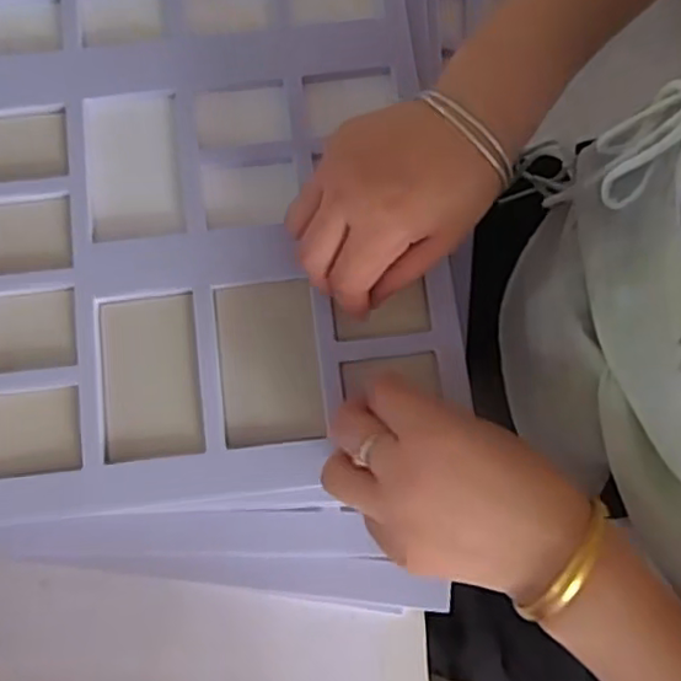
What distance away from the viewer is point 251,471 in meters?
0.388

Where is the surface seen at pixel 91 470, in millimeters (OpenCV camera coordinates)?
(-132, 68, 385)

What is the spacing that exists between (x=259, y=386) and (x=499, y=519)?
0.150 metres

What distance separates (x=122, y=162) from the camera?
41.5 centimetres

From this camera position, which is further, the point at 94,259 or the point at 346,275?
the point at 94,259

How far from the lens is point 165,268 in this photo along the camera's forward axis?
0.406 m

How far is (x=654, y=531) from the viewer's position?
0.358m

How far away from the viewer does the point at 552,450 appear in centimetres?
40.4

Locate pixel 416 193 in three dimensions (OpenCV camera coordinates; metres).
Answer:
(0.034, -0.067, 0.325)

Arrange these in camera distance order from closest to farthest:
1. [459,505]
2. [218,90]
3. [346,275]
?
1. [459,505]
2. [346,275]
3. [218,90]

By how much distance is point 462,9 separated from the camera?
19.78 inches

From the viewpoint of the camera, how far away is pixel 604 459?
1.221ft

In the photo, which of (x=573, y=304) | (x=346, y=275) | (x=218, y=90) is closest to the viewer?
(x=346, y=275)

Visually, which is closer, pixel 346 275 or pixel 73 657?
pixel 346 275

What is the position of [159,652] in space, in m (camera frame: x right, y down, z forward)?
(-0.108, 0.184, 0.438)

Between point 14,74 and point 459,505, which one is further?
point 14,74

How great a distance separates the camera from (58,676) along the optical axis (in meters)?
0.437

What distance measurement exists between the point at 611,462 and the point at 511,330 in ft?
0.334

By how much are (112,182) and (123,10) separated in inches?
4.43

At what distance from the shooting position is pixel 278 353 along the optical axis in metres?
0.406

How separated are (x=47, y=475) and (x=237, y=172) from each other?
19.8cm

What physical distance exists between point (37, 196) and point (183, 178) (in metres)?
0.085

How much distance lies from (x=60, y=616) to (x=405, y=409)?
0.258 m
